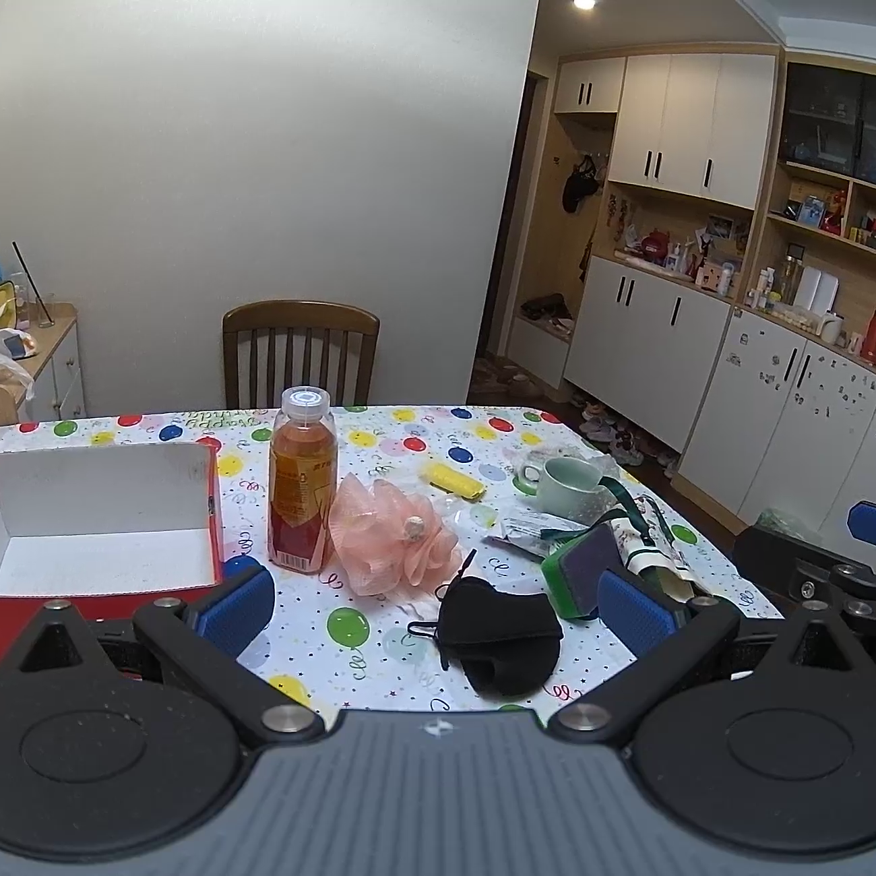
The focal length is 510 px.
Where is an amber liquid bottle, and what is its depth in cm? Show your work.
Pixel: (305, 436)
Opposite edges: (269, 478), (335, 481)
Size in pixels = √((335 − 269)² + (481 − 478)²) = 66 px
True size ≈ 6.3 cm
Depth = focal length × true size ÷ size in pixels = 510 × 6.3 ÷ 66 = 48.7 cm
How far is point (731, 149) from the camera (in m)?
1.76
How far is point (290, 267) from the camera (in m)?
1.32
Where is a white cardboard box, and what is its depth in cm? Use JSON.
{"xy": [110, 527], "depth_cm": 47.7}
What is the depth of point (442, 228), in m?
1.46
